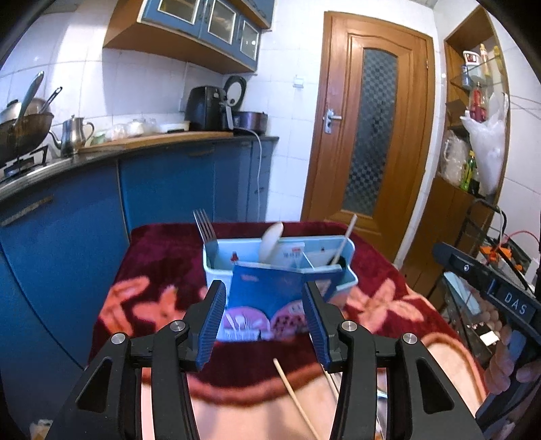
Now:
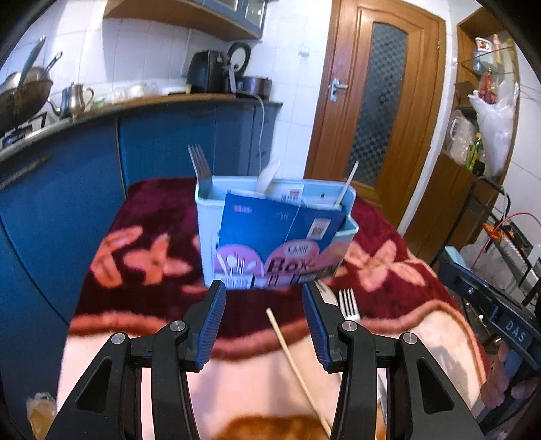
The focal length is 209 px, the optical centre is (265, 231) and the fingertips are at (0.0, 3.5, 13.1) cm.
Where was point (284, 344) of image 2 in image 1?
[291, 389]
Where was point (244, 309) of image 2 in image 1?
[252, 359]
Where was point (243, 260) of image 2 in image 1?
[251, 319]
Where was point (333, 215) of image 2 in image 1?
[334, 275]
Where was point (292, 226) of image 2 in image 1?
[296, 289]
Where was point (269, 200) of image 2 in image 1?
[274, 269]
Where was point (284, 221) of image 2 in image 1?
[288, 285]
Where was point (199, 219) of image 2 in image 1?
[206, 277]
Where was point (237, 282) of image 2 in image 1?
[245, 336]
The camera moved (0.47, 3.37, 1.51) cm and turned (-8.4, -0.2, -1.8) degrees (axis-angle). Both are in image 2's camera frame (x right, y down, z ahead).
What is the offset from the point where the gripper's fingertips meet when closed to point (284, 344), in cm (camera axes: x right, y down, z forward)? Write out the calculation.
In image 1: (291, 389)
Lens distortion: too large to triangulate
Depth: about 18.8 cm
Right of the camera: about 1.9 cm
Down from the camera: about 11.3 cm
From the fingertips = (right, down, depth) - fingertips = (1.9, 11.3, 18.8) - (0.0, 3.5, 13.1) = (1.9, 7.8, 5.7) cm
Would closing now pinch that exact spot? no
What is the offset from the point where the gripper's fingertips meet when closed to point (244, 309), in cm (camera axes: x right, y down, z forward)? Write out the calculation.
In image 1: (252, 359)
Lens distortion: too large to triangulate
Depth: about 22.0 cm
Right of the camera: about -2.4 cm
Down from the camera: about 8.6 cm
From the fingertips = (right, down, depth) - fingertips = (-2.4, 8.6, 22.0) - (0.0, 3.5, 13.1) = (-2.4, 5.1, 8.9) cm
Would closing now pinch that exact spot? no
